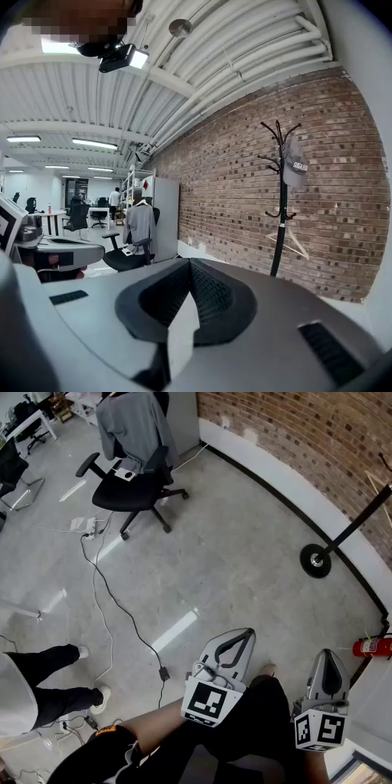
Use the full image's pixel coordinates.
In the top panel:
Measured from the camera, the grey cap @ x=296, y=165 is 51.1 cm away.
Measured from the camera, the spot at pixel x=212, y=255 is 156.5 cm away.
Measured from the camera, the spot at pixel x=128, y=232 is 143.5 cm away.
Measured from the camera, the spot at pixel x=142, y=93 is 160.6 cm away.
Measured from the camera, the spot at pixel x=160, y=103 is 190.0 cm away.
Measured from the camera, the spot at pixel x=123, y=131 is 253.9 cm away.
